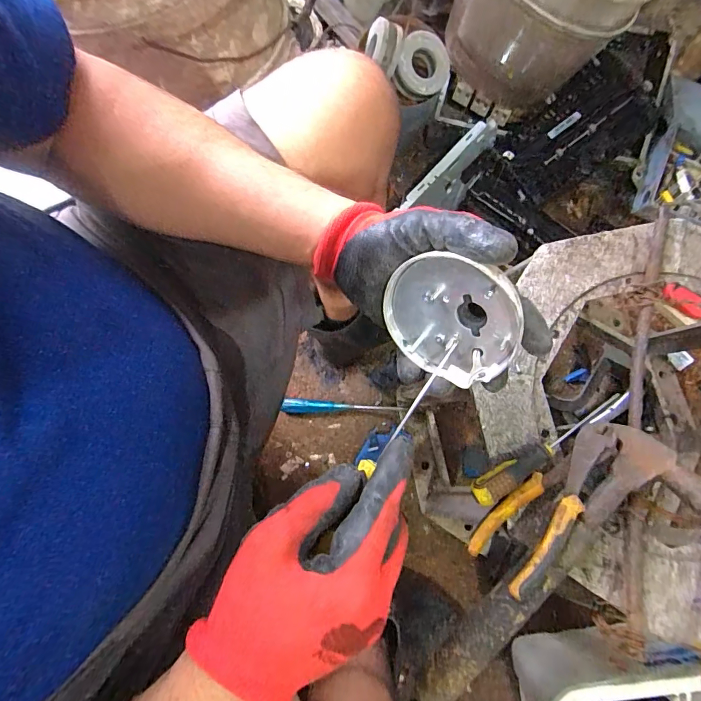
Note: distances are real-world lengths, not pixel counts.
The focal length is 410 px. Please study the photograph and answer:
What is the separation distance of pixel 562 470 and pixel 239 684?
31.2 cm

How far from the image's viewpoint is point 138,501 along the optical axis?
29.3 centimetres

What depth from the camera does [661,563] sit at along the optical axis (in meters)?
0.37

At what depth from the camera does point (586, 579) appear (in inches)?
14.71

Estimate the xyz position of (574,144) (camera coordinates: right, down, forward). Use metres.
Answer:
(0.412, -0.377, 0.713)

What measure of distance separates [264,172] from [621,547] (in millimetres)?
453

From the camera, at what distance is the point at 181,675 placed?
0.731ft

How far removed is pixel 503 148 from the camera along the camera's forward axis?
756 mm

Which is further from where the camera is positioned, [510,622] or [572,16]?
[572,16]

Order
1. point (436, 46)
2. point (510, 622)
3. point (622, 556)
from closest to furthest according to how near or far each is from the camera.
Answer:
1. point (510, 622)
2. point (622, 556)
3. point (436, 46)

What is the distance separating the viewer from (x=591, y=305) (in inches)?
29.76

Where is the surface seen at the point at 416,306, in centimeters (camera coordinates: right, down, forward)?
(4.7, -3.1, 28.4)

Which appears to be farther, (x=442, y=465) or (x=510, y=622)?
(x=442, y=465)

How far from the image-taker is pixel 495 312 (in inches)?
9.92

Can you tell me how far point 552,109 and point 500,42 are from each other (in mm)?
175

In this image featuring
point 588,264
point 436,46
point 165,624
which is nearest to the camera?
point 165,624

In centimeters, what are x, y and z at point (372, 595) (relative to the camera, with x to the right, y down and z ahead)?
(1.2, 12.6, 21.8)

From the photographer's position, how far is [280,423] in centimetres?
80.5

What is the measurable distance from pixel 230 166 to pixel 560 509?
0.38 metres

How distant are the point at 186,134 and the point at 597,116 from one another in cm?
74.7

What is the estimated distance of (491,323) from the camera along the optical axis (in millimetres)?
259

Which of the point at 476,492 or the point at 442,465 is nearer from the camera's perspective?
the point at 476,492

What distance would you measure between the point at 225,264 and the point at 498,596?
1.215 ft
